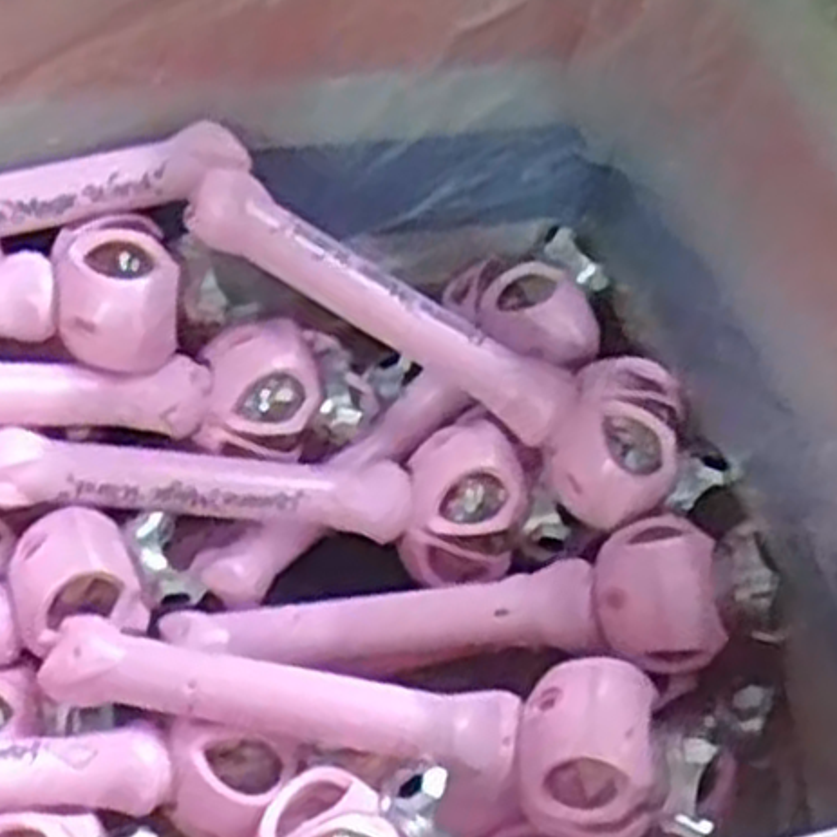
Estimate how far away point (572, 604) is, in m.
0.773
